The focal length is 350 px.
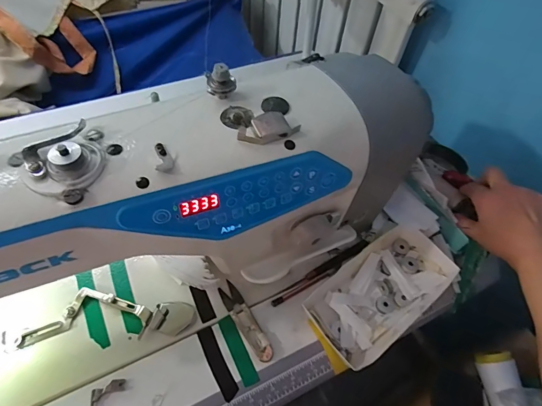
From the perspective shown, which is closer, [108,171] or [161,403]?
[108,171]

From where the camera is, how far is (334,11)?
0.728 metres

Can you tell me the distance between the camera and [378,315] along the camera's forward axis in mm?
427

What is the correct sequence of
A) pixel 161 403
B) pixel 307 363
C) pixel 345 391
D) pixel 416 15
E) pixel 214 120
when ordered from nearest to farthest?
1. pixel 214 120
2. pixel 161 403
3. pixel 307 363
4. pixel 416 15
5. pixel 345 391

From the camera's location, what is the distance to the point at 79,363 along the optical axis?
375mm

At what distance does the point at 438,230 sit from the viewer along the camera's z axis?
0.473 meters

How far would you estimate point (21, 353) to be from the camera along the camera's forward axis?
37.7cm

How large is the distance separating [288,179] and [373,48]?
50.2cm

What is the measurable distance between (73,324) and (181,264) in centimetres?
13.4

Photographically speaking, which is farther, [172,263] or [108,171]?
[172,263]

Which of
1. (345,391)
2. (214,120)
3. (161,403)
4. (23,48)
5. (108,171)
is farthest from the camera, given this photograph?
(345,391)

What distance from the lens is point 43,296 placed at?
15.83 inches

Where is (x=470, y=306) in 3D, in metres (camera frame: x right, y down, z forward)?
(0.466, 0.241, 0.826)

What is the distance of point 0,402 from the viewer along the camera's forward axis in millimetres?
352

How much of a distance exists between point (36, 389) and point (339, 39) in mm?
765

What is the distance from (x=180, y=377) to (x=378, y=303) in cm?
24.6

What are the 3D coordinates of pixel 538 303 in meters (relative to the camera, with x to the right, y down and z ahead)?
(0.256, 0.097, 0.340)

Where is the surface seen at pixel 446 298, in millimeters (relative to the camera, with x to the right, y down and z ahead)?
(227, 124, 459)

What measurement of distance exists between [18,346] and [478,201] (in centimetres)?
54.0

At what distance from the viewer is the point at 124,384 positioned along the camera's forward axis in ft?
1.208

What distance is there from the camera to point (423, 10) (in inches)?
21.53

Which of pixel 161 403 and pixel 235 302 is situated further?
pixel 235 302

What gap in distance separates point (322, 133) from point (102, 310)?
12.55 inches
